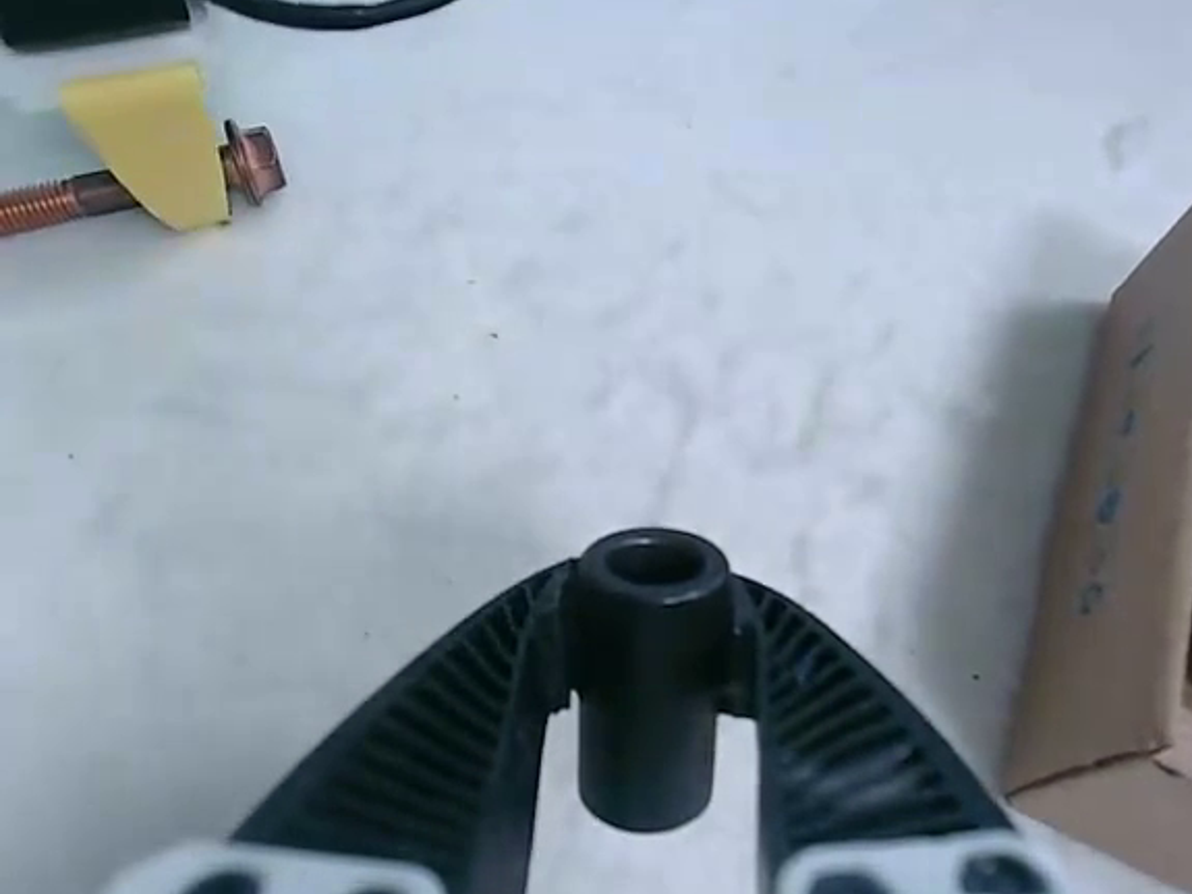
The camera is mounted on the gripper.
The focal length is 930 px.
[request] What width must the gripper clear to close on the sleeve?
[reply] 2.2 cm
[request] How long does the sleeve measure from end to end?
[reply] 4.2 cm
